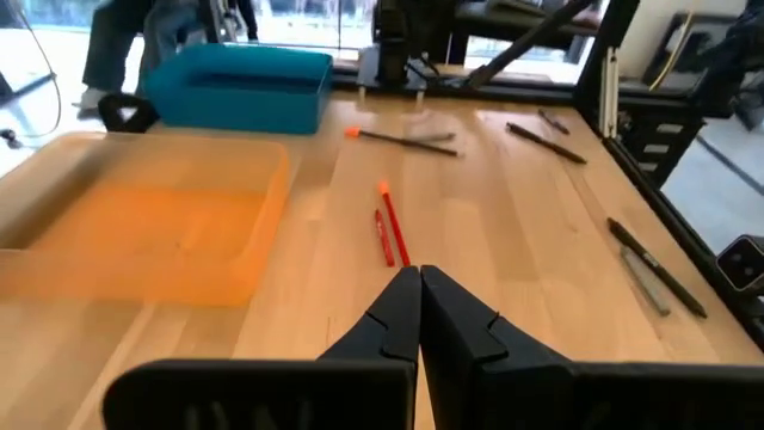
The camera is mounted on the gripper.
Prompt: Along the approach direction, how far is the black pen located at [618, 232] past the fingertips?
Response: Only counting the approach direction, the black pen located at [618, 232] is forward of the fingertip plane by 32.8 cm.

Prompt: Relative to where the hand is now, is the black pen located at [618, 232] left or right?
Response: To line up with the black pen located at [618, 232], the gripper must shift right.

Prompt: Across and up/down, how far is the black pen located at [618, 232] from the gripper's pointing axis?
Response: Aligning the claw with the black pen located at [618, 232] in the gripper's own frame takes 26.6 cm to the right and 11.5 cm down.

